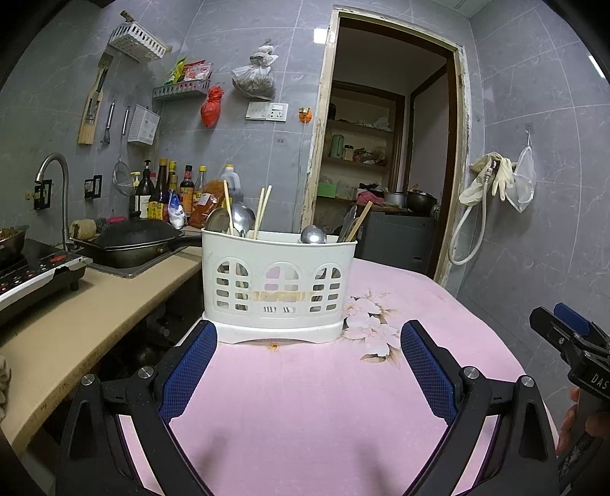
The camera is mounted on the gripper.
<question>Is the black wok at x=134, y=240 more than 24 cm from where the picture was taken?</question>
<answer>yes</answer>
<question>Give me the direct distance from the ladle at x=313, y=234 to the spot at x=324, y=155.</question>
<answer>That's roughly 201.0 cm.</answer>
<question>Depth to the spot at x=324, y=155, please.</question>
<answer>It's about 207.9 cm away.</answer>
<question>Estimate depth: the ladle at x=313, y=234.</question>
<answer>It's roughly 31.2 cm from the lens.</answer>
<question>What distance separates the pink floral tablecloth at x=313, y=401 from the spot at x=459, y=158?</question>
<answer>About 120.5 cm apart.</answer>
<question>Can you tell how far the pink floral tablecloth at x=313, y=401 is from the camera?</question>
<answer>Somewhere near 18.6 cm.</answer>
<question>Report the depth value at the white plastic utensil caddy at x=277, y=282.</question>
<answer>I'd say 24.7 cm.</answer>
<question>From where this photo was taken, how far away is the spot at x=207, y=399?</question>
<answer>Around 16.5 cm.</answer>
